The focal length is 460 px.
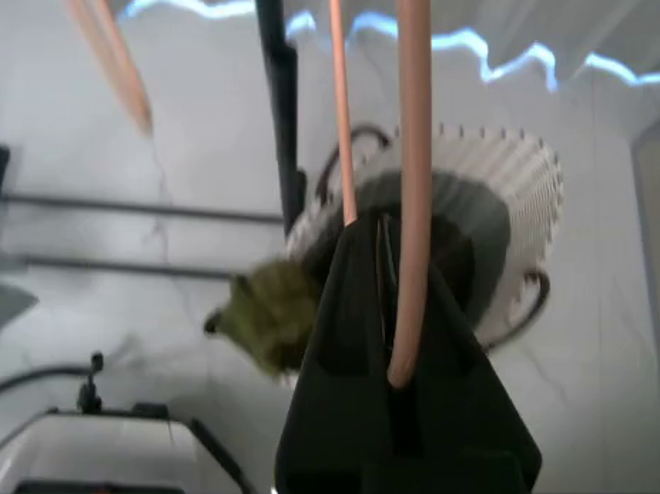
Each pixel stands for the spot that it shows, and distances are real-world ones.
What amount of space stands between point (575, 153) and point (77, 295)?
128.1 centimetres

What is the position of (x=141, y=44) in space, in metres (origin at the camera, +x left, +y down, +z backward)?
(0.490, -0.527, -1.192)

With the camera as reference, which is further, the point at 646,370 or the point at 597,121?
the point at 597,121

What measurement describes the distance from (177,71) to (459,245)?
0.830m

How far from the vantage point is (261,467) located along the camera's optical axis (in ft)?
3.220

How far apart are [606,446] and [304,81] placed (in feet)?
3.753

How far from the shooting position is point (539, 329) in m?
1.086

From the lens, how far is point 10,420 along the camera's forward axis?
97.0 centimetres

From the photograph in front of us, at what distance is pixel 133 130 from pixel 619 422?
1353 mm

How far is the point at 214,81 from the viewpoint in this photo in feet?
3.880

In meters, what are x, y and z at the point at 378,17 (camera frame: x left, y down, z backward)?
(-0.126, -0.603, -1.197)

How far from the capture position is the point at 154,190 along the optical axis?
110.4 cm

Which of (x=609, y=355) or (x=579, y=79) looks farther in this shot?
(x=579, y=79)

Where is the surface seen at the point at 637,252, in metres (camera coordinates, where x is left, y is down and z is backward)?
(-0.782, 0.014, -1.148)

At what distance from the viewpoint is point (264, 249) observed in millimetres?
1085

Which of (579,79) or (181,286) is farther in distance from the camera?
(579,79)

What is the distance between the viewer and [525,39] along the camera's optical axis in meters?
1.147

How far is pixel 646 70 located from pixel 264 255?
45.23 inches

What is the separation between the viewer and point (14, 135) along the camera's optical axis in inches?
43.85

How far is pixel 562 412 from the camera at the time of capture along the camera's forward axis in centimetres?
104.5

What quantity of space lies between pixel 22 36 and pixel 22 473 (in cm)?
105.7
